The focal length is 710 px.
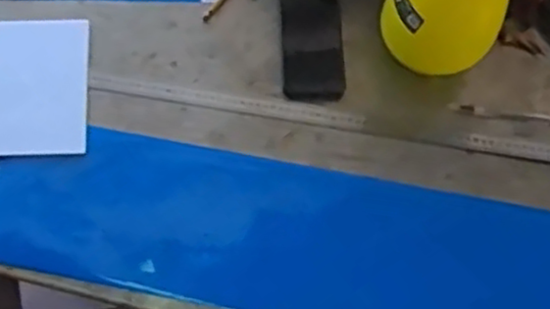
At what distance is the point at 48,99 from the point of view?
1.148 meters

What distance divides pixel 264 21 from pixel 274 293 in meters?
0.369

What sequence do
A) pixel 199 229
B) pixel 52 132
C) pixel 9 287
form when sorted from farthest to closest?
pixel 9 287 > pixel 52 132 > pixel 199 229

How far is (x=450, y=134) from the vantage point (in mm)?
939

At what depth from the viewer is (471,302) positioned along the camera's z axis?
2.959ft

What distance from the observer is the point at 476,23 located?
2.867 ft

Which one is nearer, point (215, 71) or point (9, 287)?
point (215, 71)

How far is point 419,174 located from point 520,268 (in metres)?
0.162

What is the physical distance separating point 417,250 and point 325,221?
0.393 feet

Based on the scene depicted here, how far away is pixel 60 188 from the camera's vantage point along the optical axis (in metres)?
0.888

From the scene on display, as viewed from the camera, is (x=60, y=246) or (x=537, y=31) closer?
(x=60, y=246)

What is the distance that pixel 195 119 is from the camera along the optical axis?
0.910 m

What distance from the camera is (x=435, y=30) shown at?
86.8 cm

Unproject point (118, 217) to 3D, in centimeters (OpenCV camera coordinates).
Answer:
(-20.8, 8.3, 91.5)

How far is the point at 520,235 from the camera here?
34.89 inches

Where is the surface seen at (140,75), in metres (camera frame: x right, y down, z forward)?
(-0.177, -0.104, 0.919)

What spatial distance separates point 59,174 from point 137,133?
11.4cm

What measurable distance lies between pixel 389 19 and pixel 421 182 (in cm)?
20.5

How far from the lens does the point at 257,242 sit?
0.934 meters

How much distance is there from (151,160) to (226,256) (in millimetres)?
164

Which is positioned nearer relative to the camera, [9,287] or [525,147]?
[525,147]

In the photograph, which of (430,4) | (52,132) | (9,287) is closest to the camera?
(430,4)

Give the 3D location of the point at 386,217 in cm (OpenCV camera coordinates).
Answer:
(13.9, 8.0, 91.4)
